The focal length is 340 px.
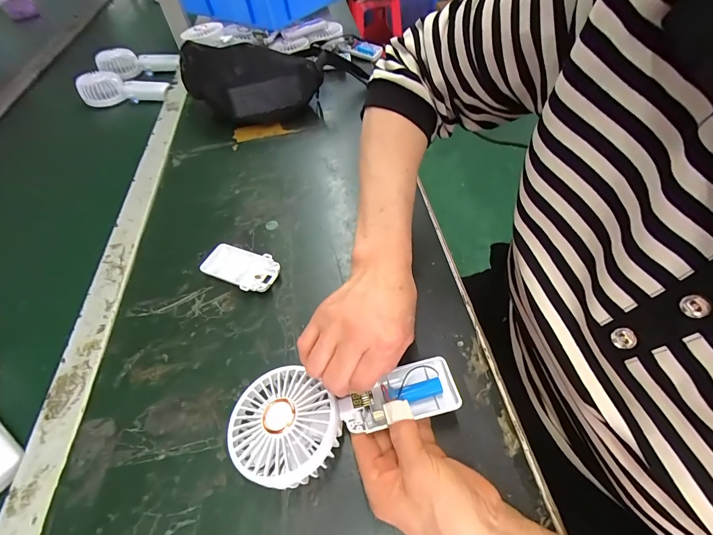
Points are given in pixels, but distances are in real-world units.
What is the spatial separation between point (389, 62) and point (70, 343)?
1.443 feet

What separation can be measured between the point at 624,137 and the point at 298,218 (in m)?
0.360

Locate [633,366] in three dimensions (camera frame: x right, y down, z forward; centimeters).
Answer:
(15.8, 5.7, 19.1)

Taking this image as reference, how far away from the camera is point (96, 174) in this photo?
42.17 inches

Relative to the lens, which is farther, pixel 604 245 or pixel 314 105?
pixel 314 105

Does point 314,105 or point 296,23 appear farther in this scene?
point 296,23

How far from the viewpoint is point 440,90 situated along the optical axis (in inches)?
11.27

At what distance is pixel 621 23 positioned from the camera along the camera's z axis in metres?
0.175

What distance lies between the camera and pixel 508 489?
0.266 m

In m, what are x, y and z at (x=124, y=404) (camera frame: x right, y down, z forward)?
(-0.227, 0.134, 0.327)

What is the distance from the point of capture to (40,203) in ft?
3.527

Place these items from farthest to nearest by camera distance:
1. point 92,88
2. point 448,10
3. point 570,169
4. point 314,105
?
point 92,88, point 314,105, point 448,10, point 570,169

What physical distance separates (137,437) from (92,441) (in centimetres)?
4.1

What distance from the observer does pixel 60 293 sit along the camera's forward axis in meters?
1.263

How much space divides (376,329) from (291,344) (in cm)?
14.6

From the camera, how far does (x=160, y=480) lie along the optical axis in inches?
11.20

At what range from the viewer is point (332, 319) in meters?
0.247

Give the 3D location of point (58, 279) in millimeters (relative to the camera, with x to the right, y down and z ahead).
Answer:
(-1096, 44, 1235)

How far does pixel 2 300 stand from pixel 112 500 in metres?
1.372

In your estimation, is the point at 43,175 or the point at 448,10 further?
the point at 43,175

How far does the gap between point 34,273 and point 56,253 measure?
98 millimetres

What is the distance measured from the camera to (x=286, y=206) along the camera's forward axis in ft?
1.588

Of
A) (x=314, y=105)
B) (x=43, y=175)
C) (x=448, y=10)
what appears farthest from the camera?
(x=43, y=175)
